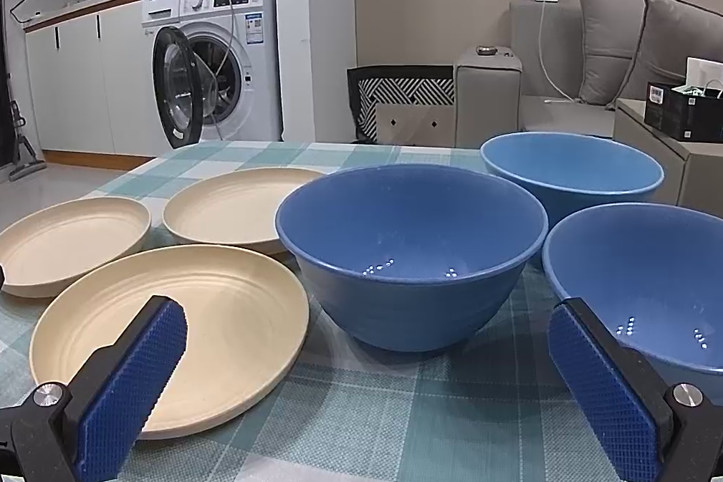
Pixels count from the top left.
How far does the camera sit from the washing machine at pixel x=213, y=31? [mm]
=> 1498 mm.
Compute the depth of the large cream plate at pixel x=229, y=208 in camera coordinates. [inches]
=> 18.7 in.
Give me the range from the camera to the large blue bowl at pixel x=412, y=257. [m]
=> 0.330 m.
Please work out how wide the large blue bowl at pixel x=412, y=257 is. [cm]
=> 11.7 cm.
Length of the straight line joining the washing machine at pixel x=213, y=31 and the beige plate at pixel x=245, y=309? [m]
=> 1.445 m.
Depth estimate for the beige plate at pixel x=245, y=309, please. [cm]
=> 29.9 cm.
